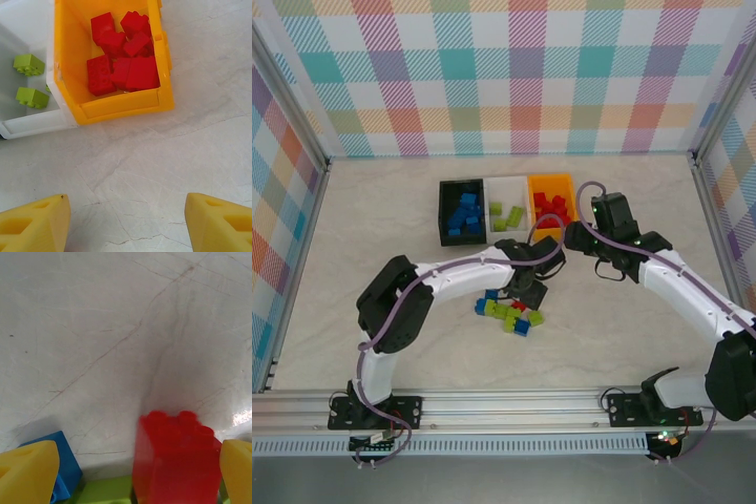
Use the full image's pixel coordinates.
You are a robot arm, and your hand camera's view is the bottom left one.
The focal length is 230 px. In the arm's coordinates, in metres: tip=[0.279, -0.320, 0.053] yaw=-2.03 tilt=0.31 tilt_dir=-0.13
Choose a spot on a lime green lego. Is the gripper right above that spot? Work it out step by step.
Lime green lego: pixel (103, 491)
Spot straight below the gripper: (141, 437)
Offset right in the image ≈ -0.022 m
Offset up in the image ≈ -0.040 m
Image right, in the arm's axes = (cos(yaw), sin(yaw)) = (cos(-2.03), sin(-2.03)) = (-0.443, -0.896)
Image up, in the arm's axes = (-sin(yaw), cos(yaw)) = (0.896, -0.443)
Move = offset right × image right + offset up × image up = -0.022 × (-0.443, -0.896) + (-0.040) × (0.896, -0.443) = (-0.026, 0.037) m
Target = tip + move = (0.279, -0.320) + (-0.026, 0.037) = (0.253, -0.283) m
Distance to move = √((-0.026)² + 0.037²) = 0.045 m
Lined up (within 0.02 m)? 0.045 ≥ 0.02, so no
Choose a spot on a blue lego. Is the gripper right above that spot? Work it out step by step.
Blue lego: pixel (65, 463)
Spot straight below the gripper: (141, 437)
Offset right in the image ≈ -0.044 m
Offset up in the image ≈ -0.025 m
Image right, in the arm's axes = (cos(yaw), sin(yaw)) = (cos(-2.03), sin(-2.03)) = (-0.443, -0.896)
Image up, in the arm's axes = (-sin(yaw), cos(yaw)) = (0.896, -0.443)
Move = offset right × image right + offset up × image up = -0.044 × (-0.443, -0.896) + (-0.025) × (0.896, -0.443) = (-0.003, 0.050) m
Target = tip + move = (0.279, -0.320) + (-0.003, 0.050) = (0.276, -0.270) m
Distance to move = √((-0.003)² + 0.050²) = 0.050 m
Lined up (within 0.02 m)? 0.050 ≥ 0.02, so no
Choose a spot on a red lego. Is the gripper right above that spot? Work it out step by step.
Red lego: pixel (177, 458)
Spot straight below the gripper: (141, 437)
Offset right in the image ≈ 0.016 m
Offset up in the image ≈ -0.001 m
Image right, in the arm's axes = (cos(yaw), sin(yaw)) = (cos(-2.03), sin(-2.03)) = (-0.443, -0.896)
Image up, in the arm's axes = (-sin(yaw), cos(yaw)) = (0.896, -0.443)
Move = offset right × image right + offset up × image up = 0.016 × (-0.443, -0.896) + (-0.001) × (0.896, -0.443) = (-0.008, -0.014) m
Target = tip + move = (0.279, -0.320) + (-0.008, -0.014) = (0.271, -0.334) m
Distance to move = √((-0.008)² + (-0.014)²) = 0.016 m
Lined up (within 0.02 m)? 0.016 < 0.02, so yes
